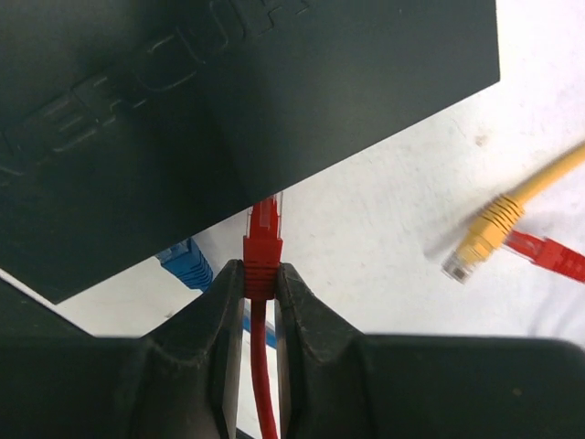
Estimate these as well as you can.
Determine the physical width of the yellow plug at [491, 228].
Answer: Looks like 1.5 cm.
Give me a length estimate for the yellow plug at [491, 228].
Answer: About 4.4 cm.
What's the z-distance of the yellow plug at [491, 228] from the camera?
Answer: Maybe 17.7 cm.
